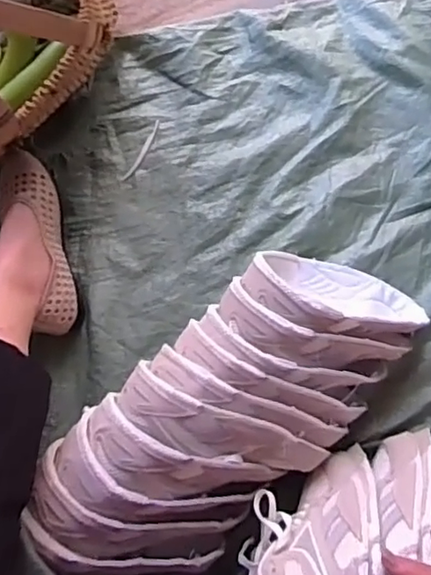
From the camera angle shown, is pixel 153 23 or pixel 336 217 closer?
pixel 336 217

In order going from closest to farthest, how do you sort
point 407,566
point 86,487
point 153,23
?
point 407,566 → point 86,487 → point 153,23

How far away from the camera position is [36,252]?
705 mm

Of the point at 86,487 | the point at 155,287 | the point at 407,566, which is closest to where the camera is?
the point at 407,566

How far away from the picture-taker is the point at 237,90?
83.2 cm

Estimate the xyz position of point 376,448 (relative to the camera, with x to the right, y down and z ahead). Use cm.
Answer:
(19.0, 18.8, 69.5)

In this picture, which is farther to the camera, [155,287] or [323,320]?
[155,287]

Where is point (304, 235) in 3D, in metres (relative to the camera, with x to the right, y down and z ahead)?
(0.121, -0.071, 0.771)

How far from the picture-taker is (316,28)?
33.35 inches

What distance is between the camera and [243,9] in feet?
2.84

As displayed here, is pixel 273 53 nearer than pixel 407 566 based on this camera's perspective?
No

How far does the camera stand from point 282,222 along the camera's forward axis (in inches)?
30.75

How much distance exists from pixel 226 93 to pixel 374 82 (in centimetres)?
22.2

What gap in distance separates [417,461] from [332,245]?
0.29 metres

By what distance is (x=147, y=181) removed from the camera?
31.64 inches

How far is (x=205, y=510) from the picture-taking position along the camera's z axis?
2.085ft

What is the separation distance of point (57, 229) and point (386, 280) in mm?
436

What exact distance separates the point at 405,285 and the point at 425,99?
28.2 cm

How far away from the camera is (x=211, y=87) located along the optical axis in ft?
2.72

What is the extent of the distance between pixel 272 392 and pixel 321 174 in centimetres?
33.4

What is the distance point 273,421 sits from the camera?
0.61m

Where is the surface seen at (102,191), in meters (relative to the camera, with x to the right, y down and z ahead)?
(-0.155, -0.134, 0.802)

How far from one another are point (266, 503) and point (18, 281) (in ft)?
1.18
